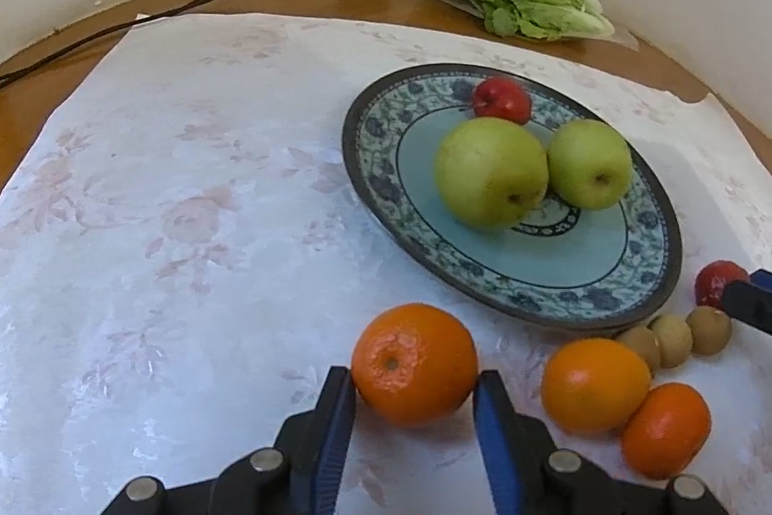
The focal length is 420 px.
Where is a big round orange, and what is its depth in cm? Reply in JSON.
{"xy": [414, 363], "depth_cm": 10.7}
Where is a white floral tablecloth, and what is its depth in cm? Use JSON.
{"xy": [153, 249], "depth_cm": 14.1}
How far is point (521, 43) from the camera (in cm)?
33.8
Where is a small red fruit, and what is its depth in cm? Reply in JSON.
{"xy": [501, 99], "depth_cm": 20.1}
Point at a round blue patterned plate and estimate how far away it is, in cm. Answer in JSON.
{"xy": [573, 294], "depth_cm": 16.3}
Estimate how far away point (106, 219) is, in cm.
14.3
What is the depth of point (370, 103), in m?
0.193
